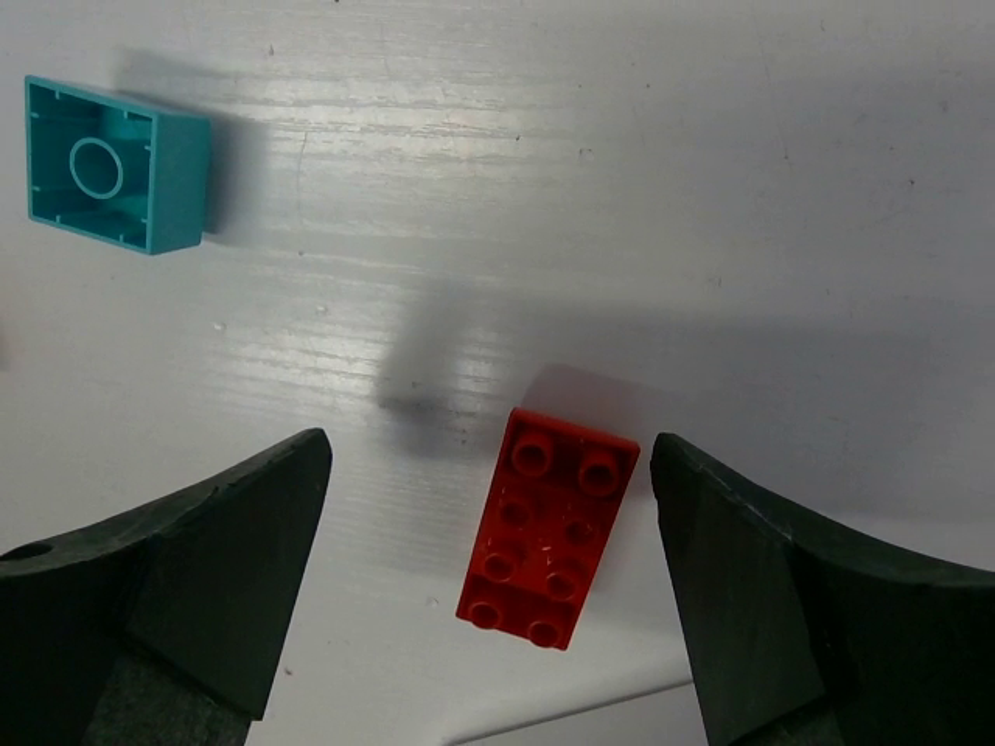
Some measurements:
Q1. If the small teal brick at pixel [118, 163] were pushed straight away from the red lego at pixel [562, 474], which way would it move from the camera's view, right or left?
A1. Left.

Q2. If I'm facing the camera, should I look to my right or left of the small teal brick at pixel [118, 163] to find the red lego at pixel [562, 474]?
A2. Left.

